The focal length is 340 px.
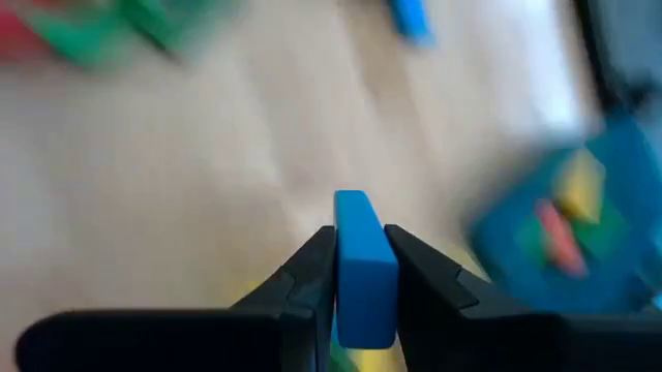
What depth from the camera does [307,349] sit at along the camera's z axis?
2.06 inches

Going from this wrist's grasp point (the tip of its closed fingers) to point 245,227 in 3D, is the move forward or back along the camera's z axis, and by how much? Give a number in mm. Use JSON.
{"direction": "forward", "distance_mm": 134}

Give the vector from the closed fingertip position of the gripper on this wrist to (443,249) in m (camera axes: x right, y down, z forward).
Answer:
(0.093, 0.041, 0.195)

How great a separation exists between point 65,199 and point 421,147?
0.266 metres

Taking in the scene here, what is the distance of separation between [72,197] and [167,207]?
0.054m

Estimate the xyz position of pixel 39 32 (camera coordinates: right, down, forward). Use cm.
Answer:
(-15.7, -8.2, 18.0)

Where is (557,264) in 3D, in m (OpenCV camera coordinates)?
(0.222, 0.078, 0.325)

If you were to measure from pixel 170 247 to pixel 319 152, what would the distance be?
126 millimetres

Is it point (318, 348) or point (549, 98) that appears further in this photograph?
point (549, 98)

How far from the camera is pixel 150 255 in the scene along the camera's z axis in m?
0.221

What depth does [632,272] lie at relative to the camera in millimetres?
306

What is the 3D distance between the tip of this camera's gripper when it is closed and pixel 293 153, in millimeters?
159

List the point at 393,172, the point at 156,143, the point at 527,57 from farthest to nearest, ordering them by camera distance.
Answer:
the point at 527,57 → the point at 393,172 → the point at 156,143

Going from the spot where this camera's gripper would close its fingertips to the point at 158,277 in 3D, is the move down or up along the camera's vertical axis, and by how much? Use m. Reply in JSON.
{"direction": "down", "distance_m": 0.044}

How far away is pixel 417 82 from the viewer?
300 millimetres

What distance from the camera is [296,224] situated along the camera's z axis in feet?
0.843

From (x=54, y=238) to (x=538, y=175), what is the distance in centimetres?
37.9

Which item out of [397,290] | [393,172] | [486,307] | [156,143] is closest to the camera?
[486,307]

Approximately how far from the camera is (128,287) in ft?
0.710

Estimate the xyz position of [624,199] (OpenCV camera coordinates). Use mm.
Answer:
(314, 17, 354)

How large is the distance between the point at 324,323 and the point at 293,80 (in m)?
0.220

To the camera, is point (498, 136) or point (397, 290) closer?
point (397, 290)

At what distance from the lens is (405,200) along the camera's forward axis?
292mm

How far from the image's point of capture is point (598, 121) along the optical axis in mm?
386

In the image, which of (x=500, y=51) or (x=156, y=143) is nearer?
(x=156, y=143)

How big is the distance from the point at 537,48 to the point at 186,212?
0.380m

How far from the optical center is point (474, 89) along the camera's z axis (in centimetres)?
32.3
